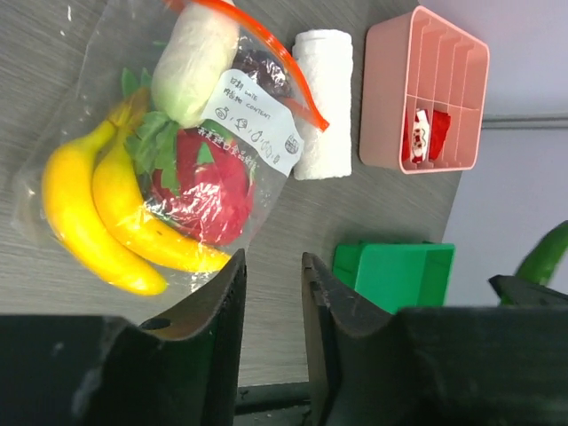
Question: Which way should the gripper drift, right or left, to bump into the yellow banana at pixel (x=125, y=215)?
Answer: left

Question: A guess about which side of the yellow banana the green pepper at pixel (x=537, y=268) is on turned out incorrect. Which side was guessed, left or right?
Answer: left

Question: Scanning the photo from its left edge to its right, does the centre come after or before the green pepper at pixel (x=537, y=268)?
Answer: before

